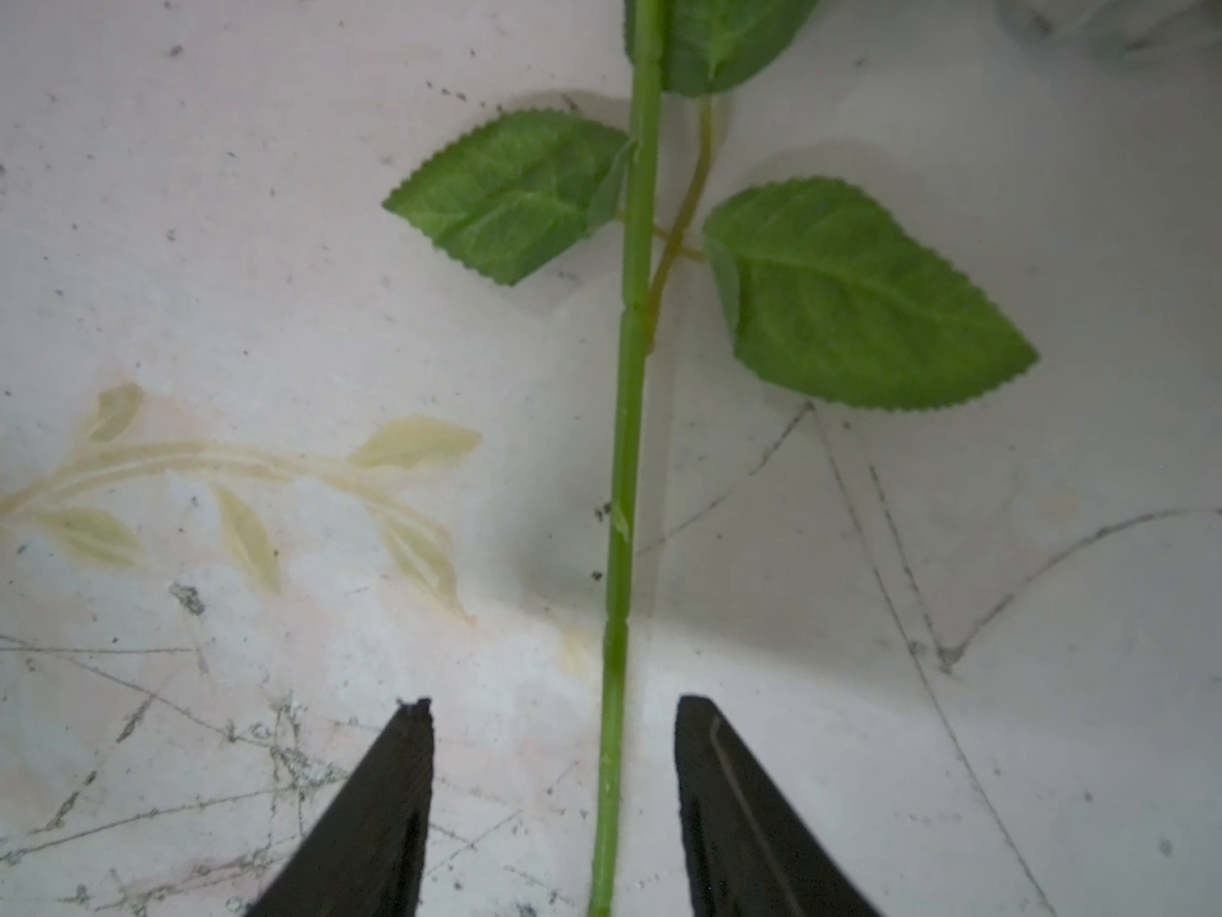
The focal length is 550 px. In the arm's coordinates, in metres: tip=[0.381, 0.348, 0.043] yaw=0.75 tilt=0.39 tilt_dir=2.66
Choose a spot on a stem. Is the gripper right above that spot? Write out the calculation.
Stem: pixel (634, 290)
Where the gripper would land: (568, 655)
Gap right in the image ≈ 0.013 m
Gap up in the image ≈ 0.073 m
Image right, in the arm's axes = (cos(yaw), sin(yaw)) = (cos(0.75), sin(0.75)) = (0.732, 0.682)
Image up, in the arm's axes = (-sin(yaw), cos(yaw)) = (-0.682, 0.732)
Move = gap right × image right + gap up × image up = 0.013 × (0.732, 0.682) + 0.073 × (-0.682, 0.732) = (-0.040, 0.062) m
New position = tip + move = (0.381, 0.348) + (-0.040, 0.062) = (0.341, 0.410) m
Distance to move = √((-0.040)² + 0.062²) = 0.074 m
Lined up (within 0.02 m)? 0.074 ≥ 0.02, so no
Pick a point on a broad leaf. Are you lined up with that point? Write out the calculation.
Broad leaf: pixel (856, 320)
Where the gripper would land: (568, 655)
Gap right in the image ≈ 0.048 m
Gap up in the image ≈ 0.066 m
Image right, in the arm's axes = (cos(yaw), sin(yaw)) = (cos(0.75), sin(0.75)) = (0.732, 0.682)
Image up, in the arm's axes = (-sin(yaw), cos(yaw)) = (-0.682, 0.732)
Move = gap right × image right + gap up × image up = 0.048 × (0.732, 0.682) + 0.066 × (-0.682, 0.732) = (-0.010, 0.081) m
New position = tip + move = (0.381, 0.348) + (-0.010, 0.081) = (0.371, 0.429) m
Distance to move = √((-0.010)² + 0.081²) = 0.082 m
Lined up (within 0.02 m)? 0.082 ≥ 0.02, so no
